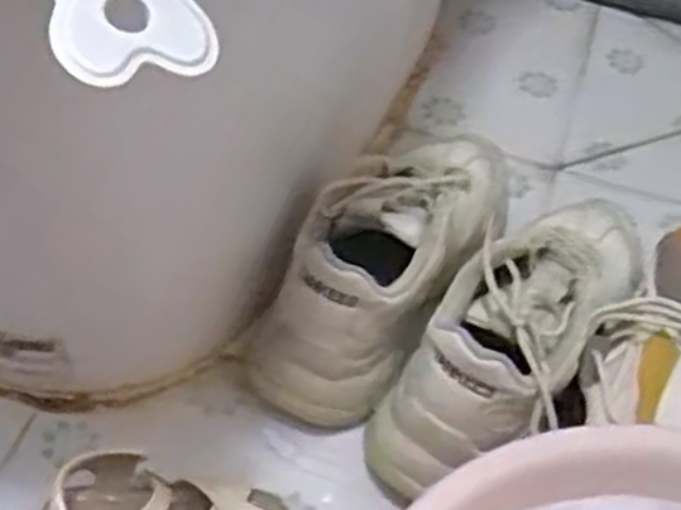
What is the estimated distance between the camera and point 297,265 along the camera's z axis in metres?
0.652

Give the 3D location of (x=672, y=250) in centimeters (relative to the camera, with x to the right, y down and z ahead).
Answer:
(23.2, -0.3, 72.0)

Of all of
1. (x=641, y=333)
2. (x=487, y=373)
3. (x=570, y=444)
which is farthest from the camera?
(x=641, y=333)

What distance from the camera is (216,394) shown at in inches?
27.99

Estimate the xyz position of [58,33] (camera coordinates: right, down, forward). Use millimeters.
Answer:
(-98, -77, 345)

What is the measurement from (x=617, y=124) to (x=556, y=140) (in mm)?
60

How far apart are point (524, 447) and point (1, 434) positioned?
352 millimetres

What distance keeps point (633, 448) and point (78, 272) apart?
346mm

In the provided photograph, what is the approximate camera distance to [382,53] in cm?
135.0

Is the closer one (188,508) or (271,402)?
(188,508)

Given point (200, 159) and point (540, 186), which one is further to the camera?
point (540, 186)

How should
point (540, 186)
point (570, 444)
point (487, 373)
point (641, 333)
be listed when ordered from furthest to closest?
point (540, 186) → point (641, 333) → point (487, 373) → point (570, 444)

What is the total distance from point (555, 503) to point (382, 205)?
0.767ft

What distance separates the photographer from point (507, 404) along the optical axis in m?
0.616

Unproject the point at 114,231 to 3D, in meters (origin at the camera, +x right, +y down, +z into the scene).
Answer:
(-0.139, -0.014, 0.614)

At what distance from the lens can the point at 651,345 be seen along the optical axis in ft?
2.197

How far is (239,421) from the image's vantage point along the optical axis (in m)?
0.699

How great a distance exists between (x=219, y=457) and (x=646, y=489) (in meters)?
0.281

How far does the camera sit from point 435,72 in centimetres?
99.0

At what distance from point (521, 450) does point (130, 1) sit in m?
0.308

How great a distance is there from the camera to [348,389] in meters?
0.678

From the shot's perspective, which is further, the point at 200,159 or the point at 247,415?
the point at 247,415

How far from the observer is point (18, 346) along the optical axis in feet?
2.106
